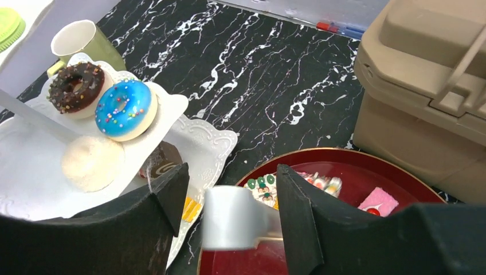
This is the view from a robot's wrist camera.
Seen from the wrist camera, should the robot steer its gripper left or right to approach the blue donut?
Left

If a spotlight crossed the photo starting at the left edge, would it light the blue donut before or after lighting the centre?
Before

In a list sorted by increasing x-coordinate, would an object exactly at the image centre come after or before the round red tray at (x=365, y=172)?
Before

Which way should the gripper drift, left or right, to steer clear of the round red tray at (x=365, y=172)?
Left

